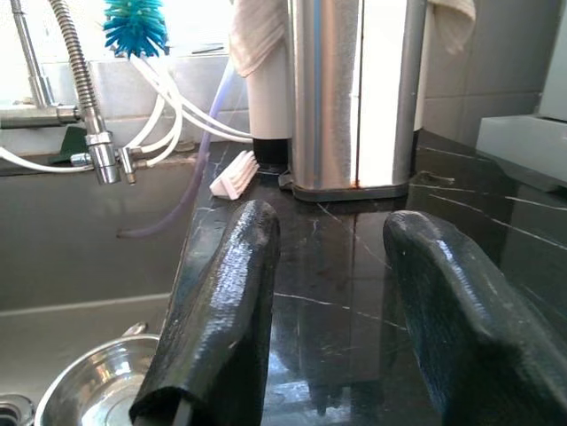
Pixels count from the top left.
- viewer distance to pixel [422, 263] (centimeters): 7
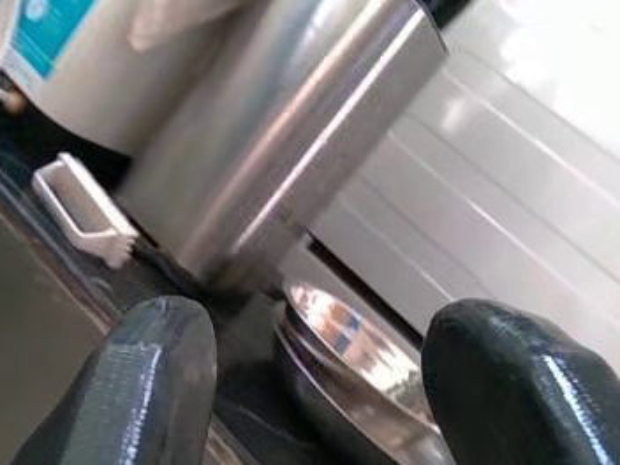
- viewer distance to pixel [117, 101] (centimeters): 47
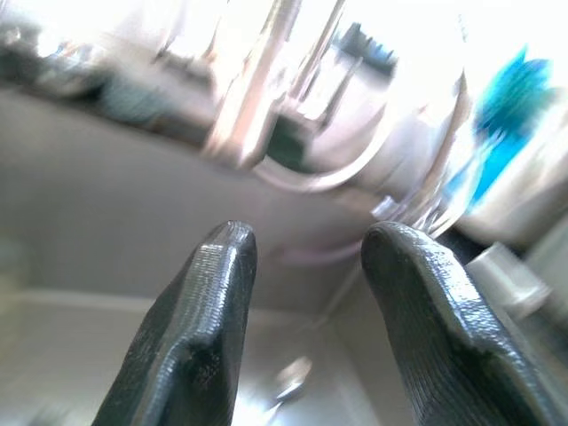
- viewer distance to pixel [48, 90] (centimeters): 29
